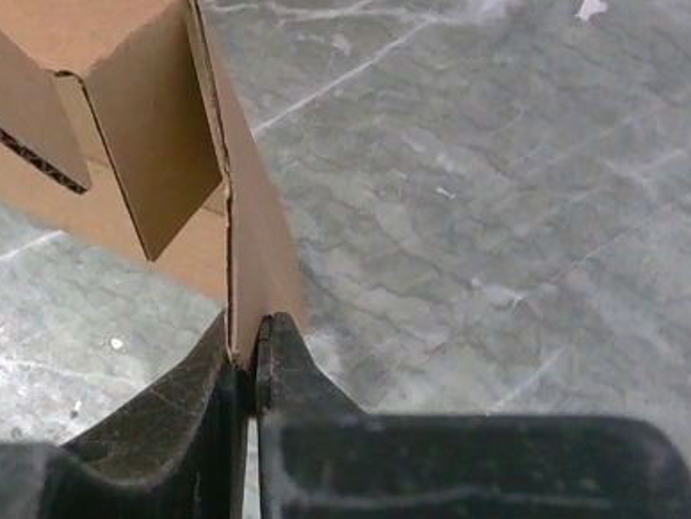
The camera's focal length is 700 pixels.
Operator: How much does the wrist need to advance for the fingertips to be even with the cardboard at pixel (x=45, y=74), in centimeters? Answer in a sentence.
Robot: To be level with the cardboard at pixel (x=45, y=74), the gripper must still advance 3.9 centimetres.
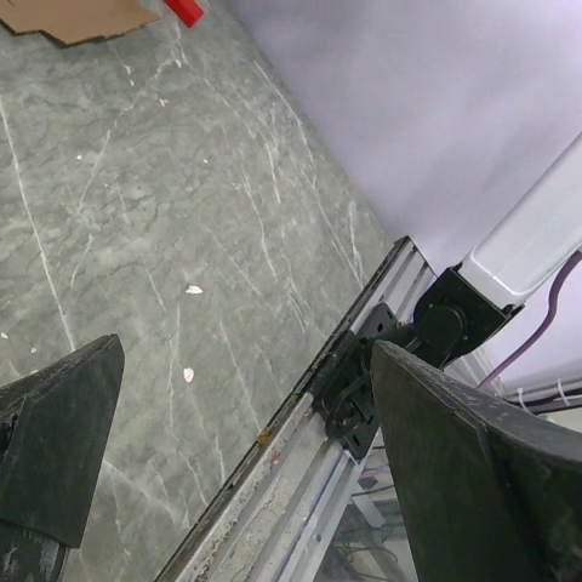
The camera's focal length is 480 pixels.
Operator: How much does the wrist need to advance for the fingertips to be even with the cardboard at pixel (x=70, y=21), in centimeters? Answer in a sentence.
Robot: To be level with the cardboard at pixel (x=70, y=21), the gripper must still advance 35.7 centimetres.
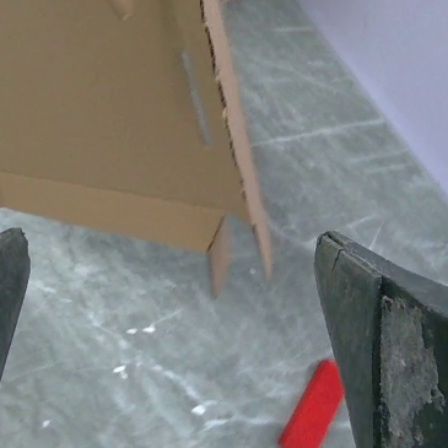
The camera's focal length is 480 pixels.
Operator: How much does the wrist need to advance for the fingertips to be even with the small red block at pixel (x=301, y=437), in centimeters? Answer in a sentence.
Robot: To be level with the small red block at pixel (x=301, y=437), the gripper must still advance 0.9 centimetres.
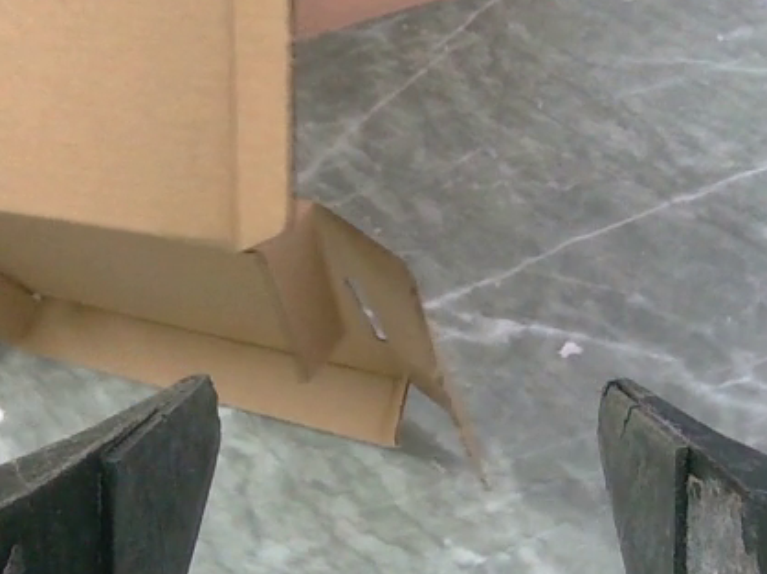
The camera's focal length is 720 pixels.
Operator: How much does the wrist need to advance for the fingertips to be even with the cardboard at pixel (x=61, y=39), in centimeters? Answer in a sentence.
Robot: To be level with the cardboard at pixel (x=61, y=39), the gripper must still advance 7.7 centimetres.
